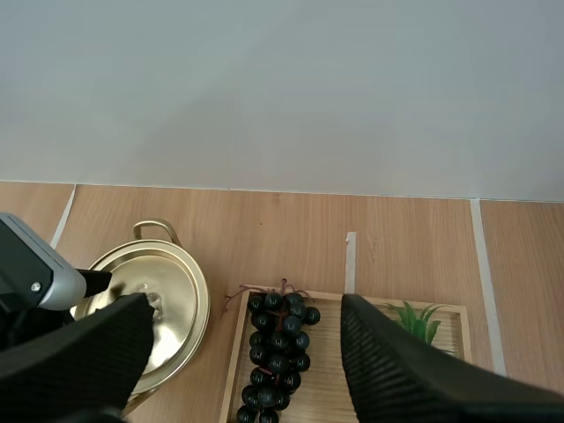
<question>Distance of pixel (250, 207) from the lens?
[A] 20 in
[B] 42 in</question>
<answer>A</answer>
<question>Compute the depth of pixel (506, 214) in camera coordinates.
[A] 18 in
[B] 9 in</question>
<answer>A</answer>
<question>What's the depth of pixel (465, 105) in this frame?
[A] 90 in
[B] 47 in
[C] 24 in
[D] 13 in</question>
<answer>D</answer>
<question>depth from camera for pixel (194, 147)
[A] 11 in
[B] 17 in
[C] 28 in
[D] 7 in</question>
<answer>B</answer>
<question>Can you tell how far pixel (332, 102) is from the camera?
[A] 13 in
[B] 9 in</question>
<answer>A</answer>
